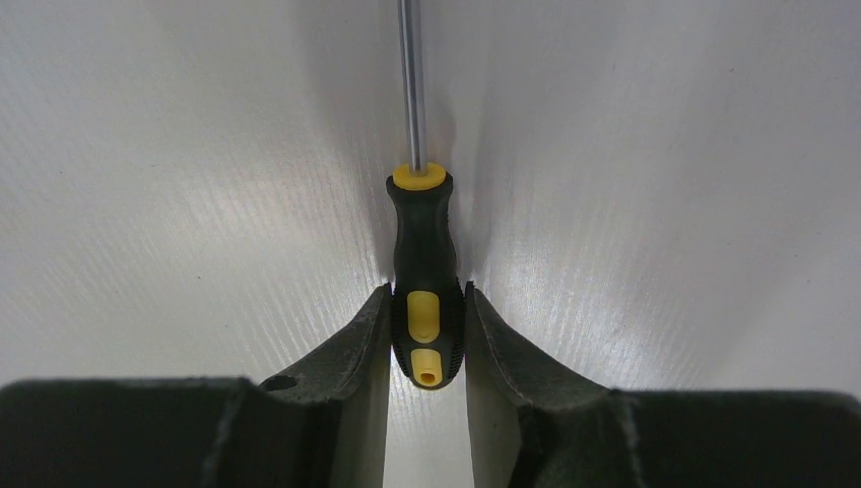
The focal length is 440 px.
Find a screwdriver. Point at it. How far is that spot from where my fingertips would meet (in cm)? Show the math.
Where the fingertips would meet: pixel (429, 294), depth: about 14.9 cm
Screwdriver: pixel (419, 185), depth: about 11.4 cm
Ahead = object depth - fingertip depth = 11.4 - 14.9 = -3.5 cm
Right of the fingertips: about -0.2 cm
Down from the fingertips: about -3.2 cm
Straight-line distance = sqrt(ahead^2 + right^2 + down^2) = sqrt((-3.5)^2 + (-0.2)^2 + (-3.2)^2) = 4.7 cm
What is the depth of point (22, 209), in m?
0.131
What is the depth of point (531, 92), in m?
0.112
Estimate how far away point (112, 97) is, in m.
0.110
